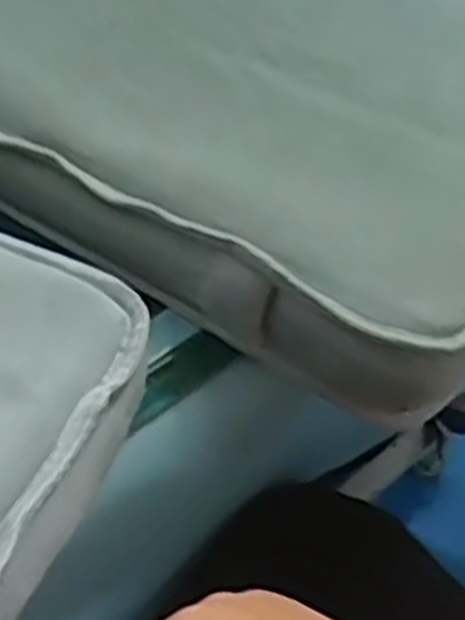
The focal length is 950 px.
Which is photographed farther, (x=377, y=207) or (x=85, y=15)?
(x=85, y=15)

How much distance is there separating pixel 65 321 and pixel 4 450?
2.42 inches

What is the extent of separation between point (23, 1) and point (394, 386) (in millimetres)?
281

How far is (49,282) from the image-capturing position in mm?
364

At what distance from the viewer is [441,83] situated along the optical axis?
1.557 ft

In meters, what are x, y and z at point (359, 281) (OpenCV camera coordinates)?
(0.050, -0.011, 0.376)

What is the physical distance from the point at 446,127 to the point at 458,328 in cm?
13.3

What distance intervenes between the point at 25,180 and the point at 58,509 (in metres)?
0.176

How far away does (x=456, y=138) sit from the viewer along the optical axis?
1.490ft

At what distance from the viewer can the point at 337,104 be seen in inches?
18.36

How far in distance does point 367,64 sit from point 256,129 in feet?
0.262

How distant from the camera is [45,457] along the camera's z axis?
1.018 ft

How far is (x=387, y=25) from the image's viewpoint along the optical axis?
1.634 ft

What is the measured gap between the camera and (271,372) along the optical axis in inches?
16.12

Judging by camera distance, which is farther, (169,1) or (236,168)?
(169,1)

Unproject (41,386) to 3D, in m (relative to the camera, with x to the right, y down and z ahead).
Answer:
(-0.067, 0.027, 0.331)

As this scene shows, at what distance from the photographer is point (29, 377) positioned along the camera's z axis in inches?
13.11

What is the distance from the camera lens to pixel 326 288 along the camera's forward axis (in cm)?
37.4

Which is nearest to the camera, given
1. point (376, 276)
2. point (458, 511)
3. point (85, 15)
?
point (376, 276)

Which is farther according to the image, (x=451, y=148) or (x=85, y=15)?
(x=85, y=15)

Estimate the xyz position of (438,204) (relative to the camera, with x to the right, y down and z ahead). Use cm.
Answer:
(8.6, -4.3, 40.6)

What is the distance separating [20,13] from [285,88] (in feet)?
0.458

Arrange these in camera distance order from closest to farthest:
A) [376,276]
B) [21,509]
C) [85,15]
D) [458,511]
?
[21,509], [376,276], [85,15], [458,511]
